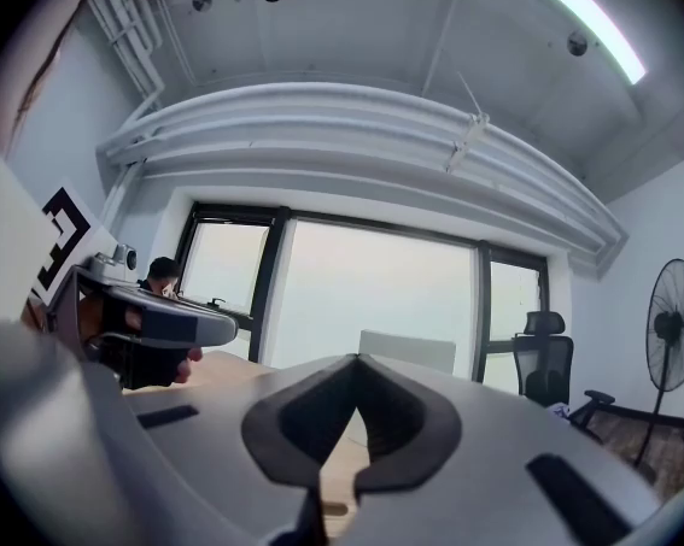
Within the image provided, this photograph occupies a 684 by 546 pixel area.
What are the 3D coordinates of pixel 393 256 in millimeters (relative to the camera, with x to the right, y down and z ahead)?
(409, -133, 1392)

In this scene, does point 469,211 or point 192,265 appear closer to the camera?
point 469,211

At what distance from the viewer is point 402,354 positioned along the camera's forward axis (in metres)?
0.410

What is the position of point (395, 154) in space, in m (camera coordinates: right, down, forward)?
(0.303, -0.699, 0.925)

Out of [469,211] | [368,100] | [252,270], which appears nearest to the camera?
[368,100]

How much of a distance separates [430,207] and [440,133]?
47.6 cm

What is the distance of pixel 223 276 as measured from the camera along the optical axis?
1360 mm

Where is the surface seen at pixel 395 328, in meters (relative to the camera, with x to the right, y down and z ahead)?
(0.389, 0.415, 1.287)

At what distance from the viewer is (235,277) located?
1352mm

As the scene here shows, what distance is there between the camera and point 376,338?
0.455m

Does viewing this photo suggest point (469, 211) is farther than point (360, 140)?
Yes

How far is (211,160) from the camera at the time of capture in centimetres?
118.3

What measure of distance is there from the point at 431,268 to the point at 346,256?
694 millimetres

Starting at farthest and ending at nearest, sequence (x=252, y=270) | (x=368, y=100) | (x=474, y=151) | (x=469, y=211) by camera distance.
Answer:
(x=252, y=270) → (x=469, y=211) → (x=474, y=151) → (x=368, y=100)

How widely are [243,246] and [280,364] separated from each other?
3.145 feet

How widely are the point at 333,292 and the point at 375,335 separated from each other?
0.897 meters

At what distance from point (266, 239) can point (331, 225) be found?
0.528m

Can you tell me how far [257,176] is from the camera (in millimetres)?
1149

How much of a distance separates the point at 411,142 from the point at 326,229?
876mm

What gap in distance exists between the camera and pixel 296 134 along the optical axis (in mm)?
876

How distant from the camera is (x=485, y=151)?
2.465 feet

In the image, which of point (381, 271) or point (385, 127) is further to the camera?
point (381, 271)

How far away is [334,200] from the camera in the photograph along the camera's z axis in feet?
3.877
